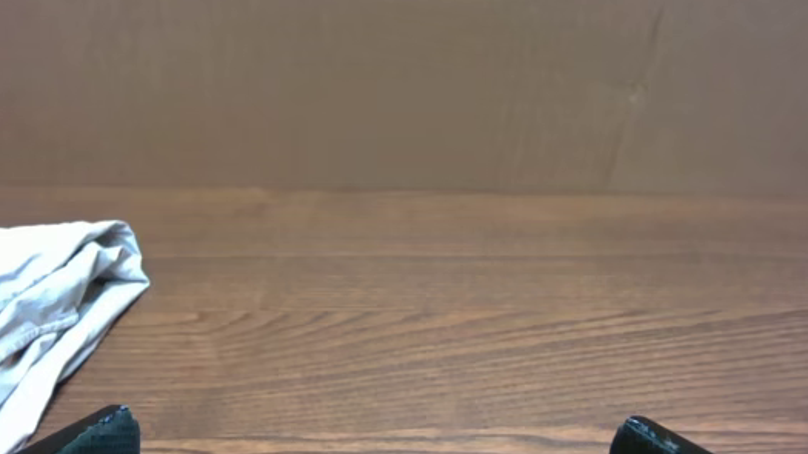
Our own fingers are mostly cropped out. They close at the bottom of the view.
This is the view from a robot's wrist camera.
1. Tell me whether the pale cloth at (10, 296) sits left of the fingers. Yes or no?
Yes
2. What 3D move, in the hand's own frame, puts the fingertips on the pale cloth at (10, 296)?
Left: 23.0cm, down: 8.5cm, forward: 19.6cm
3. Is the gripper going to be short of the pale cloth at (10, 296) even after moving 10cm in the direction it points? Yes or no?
Yes
